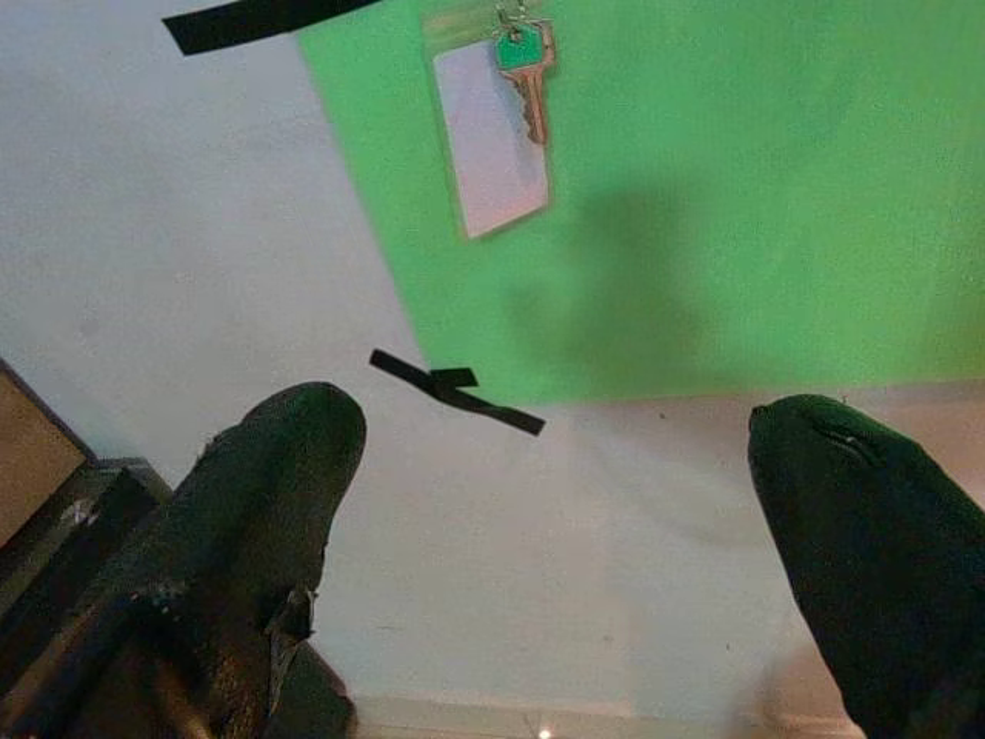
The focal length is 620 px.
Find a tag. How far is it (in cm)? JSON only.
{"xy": [500, 168], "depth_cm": 27.6}
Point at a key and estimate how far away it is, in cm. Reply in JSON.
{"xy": [525, 46], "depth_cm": 25.2}
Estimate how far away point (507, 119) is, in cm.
26.8
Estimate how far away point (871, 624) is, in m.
0.070
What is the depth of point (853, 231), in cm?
30.0
